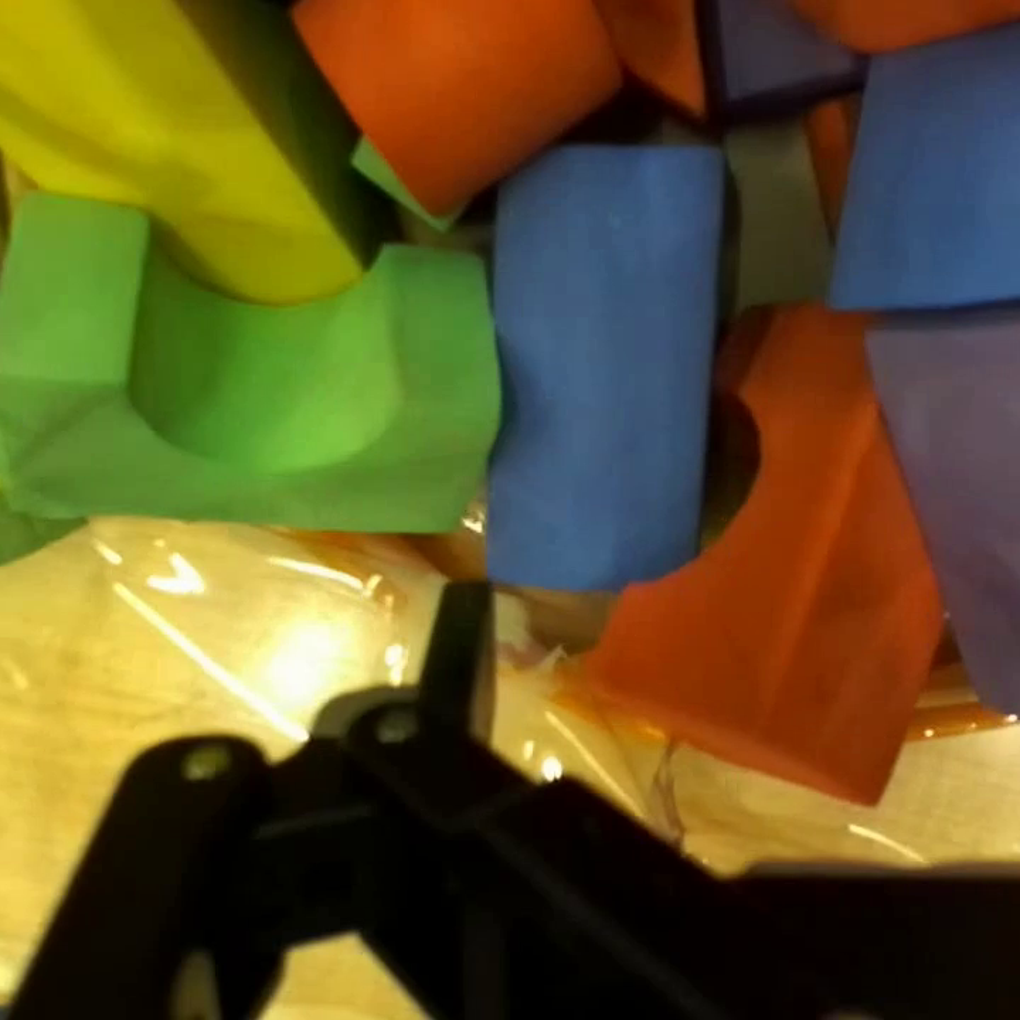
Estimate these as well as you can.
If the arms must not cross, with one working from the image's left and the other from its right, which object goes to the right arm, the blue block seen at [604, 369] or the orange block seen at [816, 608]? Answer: The orange block
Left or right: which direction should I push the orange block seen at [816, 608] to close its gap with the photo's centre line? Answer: Left
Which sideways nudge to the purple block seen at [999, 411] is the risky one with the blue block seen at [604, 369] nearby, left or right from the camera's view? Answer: Left
